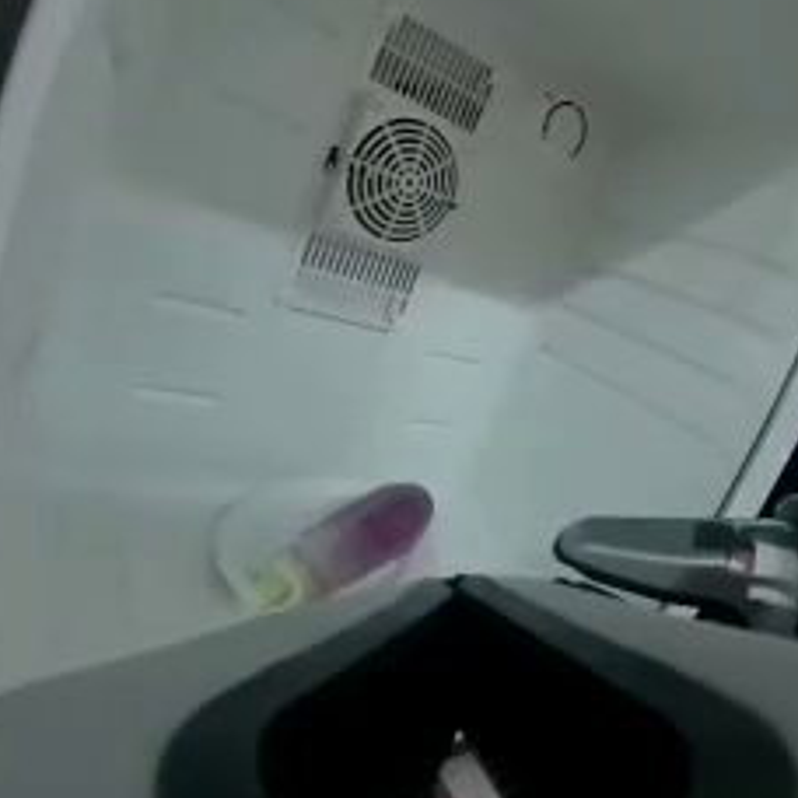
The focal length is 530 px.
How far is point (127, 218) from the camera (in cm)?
27.4
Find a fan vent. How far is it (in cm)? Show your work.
Position in the image: (404, 176)
Opposite edges: (400, 120), (400, 243)
Apparent size = 243 - 120 = 123 px
True size: about 8.3 cm
Depth = focal length * true size / apparent size = 530 * 8.3 / 123 = 35.8 cm
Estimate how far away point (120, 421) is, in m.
0.31
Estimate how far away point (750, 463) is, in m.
0.31
